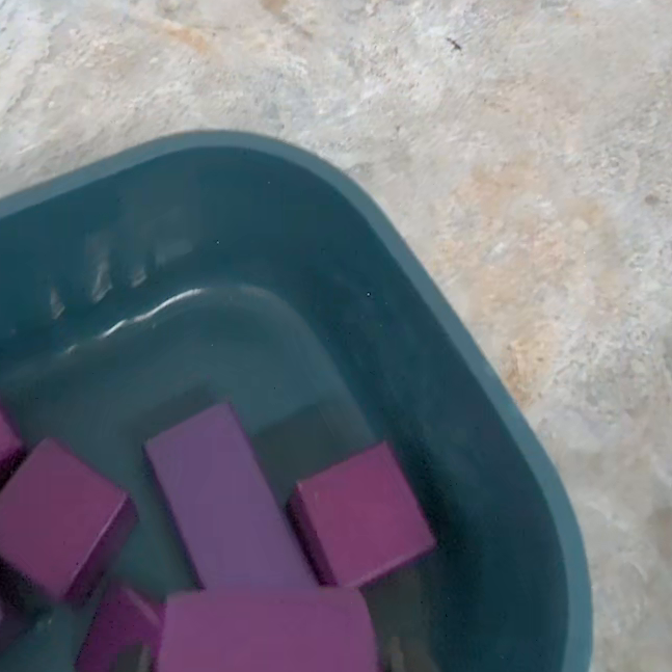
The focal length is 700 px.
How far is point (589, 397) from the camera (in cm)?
23.6
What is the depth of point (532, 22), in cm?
31.1
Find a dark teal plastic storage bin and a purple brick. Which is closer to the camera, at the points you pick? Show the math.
Dark teal plastic storage bin: pixel (196, 273), depth ≈ 23.1 cm
Purple brick: pixel (232, 525), depth ≈ 19.4 cm
Comparison: 19.4 < 23.1
Closer to the camera: purple brick
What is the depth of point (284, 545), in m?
0.19
